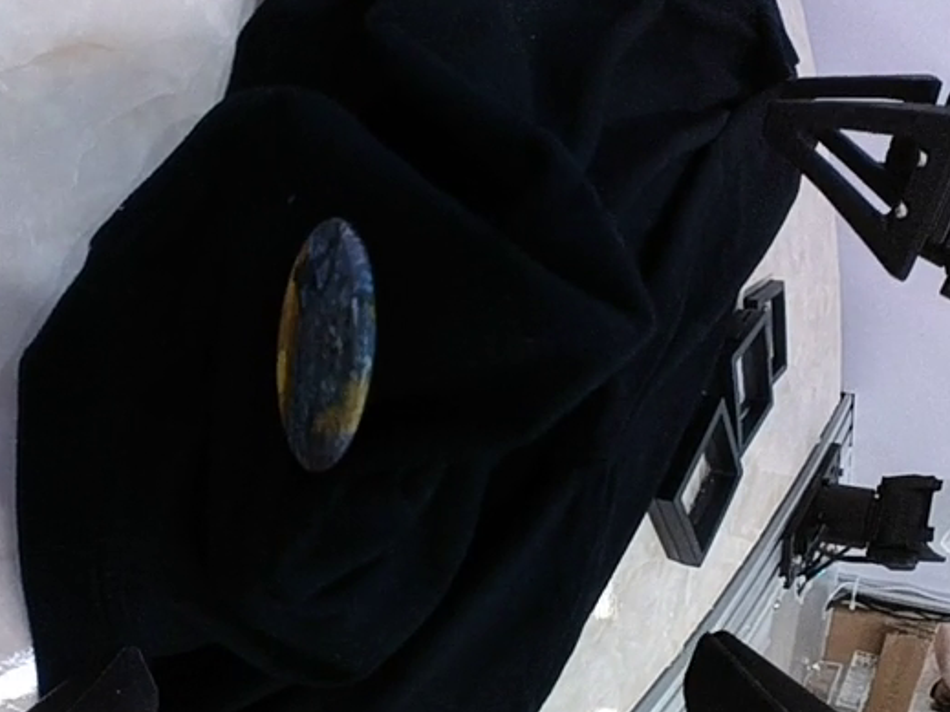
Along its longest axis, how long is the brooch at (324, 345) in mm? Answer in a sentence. It's 42 mm long.
